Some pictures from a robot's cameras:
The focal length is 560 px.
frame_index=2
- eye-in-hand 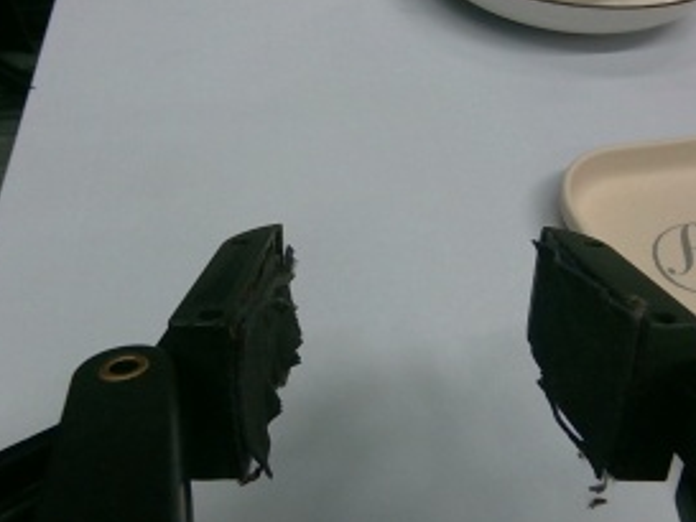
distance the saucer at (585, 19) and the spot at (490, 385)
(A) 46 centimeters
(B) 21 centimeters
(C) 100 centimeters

(B) 21 centimeters

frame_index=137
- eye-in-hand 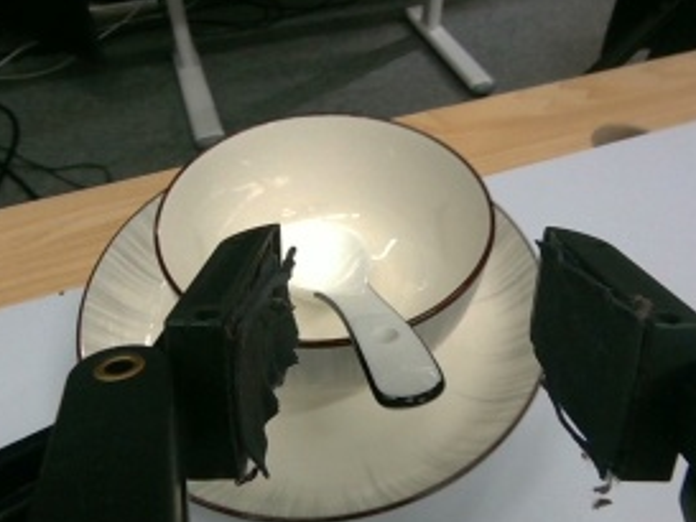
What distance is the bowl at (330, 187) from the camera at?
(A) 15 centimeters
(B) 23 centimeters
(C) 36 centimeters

(B) 23 centimeters

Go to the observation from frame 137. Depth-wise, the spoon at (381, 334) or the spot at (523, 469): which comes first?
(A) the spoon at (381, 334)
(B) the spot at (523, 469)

(A) the spoon at (381, 334)

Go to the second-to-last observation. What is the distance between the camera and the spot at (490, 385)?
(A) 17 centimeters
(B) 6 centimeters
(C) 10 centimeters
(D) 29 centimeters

(A) 17 centimeters

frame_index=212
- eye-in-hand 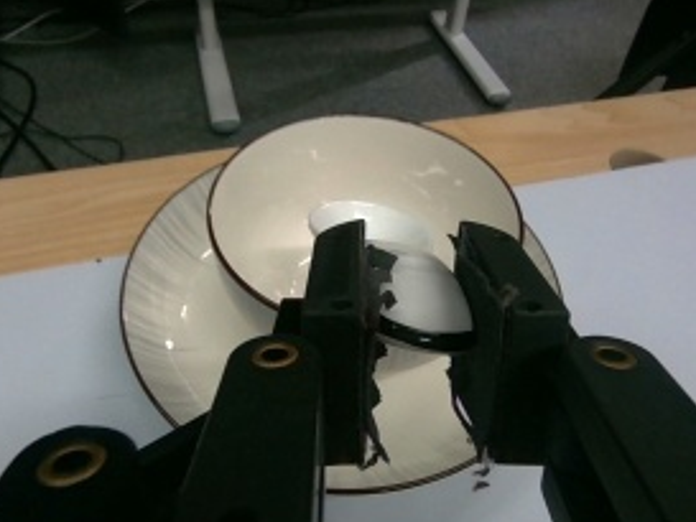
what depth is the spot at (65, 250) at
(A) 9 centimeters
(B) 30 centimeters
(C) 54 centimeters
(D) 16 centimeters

(B) 30 centimeters

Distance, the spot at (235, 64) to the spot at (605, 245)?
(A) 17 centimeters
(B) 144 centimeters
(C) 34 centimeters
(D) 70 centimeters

(B) 144 centimeters

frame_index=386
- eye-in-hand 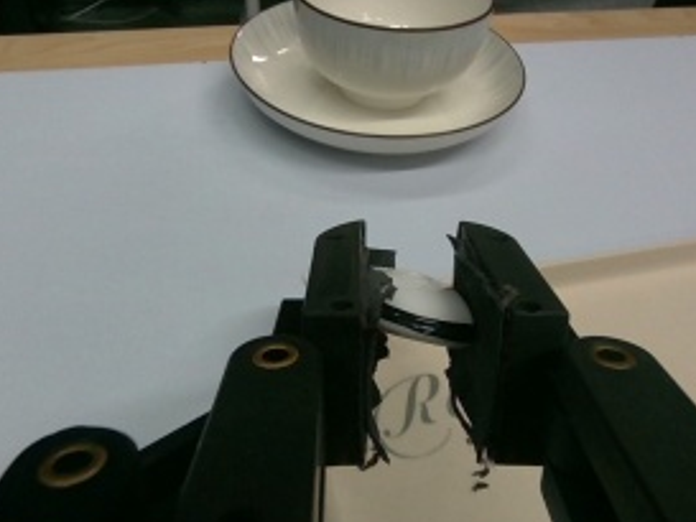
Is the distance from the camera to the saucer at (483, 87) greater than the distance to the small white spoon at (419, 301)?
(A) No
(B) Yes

(B) Yes

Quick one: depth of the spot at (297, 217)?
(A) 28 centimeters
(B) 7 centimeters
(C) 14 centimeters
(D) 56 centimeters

(A) 28 centimeters

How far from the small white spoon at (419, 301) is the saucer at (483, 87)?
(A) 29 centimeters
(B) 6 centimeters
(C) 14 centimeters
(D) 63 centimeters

(A) 29 centimeters

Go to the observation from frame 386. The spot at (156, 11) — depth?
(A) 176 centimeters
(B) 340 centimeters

(A) 176 centimeters

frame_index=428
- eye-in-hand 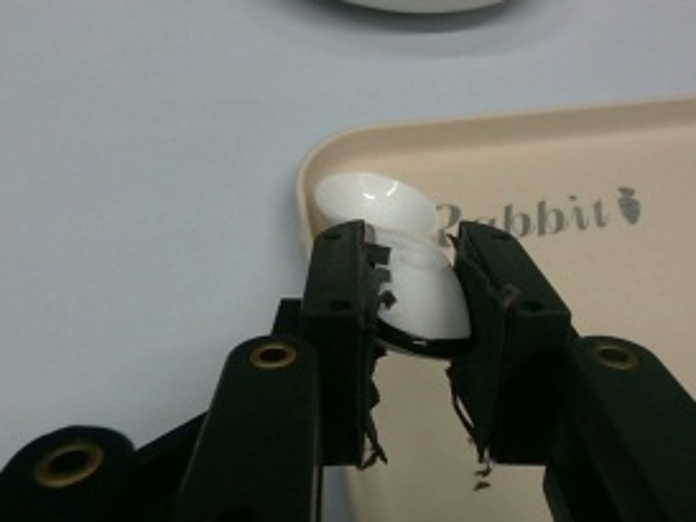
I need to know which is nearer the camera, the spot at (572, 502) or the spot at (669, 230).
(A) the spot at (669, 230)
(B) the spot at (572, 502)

(B) the spot at (572, 502)

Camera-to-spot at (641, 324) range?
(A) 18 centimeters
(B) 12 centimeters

(A) 18 centimeters

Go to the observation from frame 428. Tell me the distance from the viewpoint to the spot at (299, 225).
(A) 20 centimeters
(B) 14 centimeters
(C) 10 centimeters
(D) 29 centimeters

(A) 20 centimeters

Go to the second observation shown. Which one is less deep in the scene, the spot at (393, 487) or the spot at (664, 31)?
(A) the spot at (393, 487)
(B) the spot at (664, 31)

(A) the spot at (393, 487)

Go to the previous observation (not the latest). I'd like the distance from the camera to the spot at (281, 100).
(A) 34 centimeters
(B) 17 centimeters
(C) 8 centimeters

(A) 34 centimeters

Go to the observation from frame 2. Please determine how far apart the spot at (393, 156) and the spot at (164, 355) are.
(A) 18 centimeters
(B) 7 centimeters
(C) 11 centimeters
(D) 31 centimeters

(A) 18 centimeters

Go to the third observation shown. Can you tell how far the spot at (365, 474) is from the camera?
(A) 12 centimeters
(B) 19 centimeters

(B) 19 centimeters

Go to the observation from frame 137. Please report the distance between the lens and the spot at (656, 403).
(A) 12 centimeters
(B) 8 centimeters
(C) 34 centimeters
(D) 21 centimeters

(B) 8 centimeters

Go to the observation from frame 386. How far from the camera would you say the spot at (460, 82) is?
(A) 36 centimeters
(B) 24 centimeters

(A) 36 centimeters

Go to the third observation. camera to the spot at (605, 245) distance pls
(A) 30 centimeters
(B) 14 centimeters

(A) 30 centimeters

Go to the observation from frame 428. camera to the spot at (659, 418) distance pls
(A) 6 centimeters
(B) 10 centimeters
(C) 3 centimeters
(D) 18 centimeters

(A) 6 centimeters

